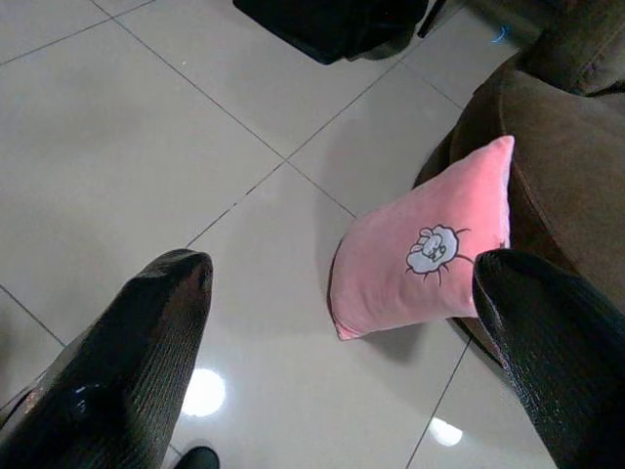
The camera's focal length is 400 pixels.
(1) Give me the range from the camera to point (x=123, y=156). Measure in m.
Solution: 0.810 meters.
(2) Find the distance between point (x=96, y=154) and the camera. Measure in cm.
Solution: 80.2 centimeters.
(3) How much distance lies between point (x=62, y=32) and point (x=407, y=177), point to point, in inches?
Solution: 34.1 inches.
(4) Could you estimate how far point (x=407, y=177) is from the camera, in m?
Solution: 0.959 meters.
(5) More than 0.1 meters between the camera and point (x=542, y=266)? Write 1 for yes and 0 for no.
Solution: 0
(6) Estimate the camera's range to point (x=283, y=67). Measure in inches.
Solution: 40.2 inches.
